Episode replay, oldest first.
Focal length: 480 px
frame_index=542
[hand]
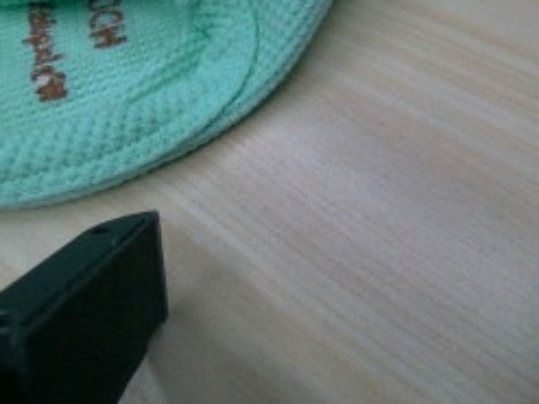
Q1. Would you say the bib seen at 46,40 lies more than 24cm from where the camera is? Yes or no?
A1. No

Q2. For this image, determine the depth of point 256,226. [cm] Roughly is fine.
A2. ~11cm

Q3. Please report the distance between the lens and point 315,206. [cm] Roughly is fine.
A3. ~11cm

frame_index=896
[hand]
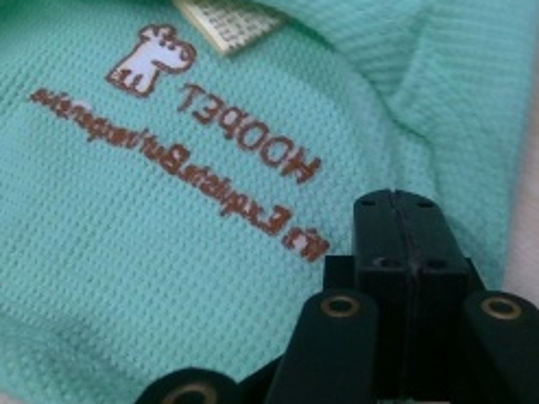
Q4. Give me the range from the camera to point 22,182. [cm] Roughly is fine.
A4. ~12cm

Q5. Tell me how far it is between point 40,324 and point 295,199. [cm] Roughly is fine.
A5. ~6cm

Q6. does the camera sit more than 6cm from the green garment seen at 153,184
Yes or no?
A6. Yes

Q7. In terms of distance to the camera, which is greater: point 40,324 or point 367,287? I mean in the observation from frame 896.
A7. Point 40,324

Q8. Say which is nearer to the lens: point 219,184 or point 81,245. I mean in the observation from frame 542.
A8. Point 81,245

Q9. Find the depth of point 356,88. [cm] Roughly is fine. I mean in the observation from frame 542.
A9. ~12cm

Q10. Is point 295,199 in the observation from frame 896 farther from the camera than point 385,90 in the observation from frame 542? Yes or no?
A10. No

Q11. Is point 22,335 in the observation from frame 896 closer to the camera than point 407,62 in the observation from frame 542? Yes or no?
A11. Yes

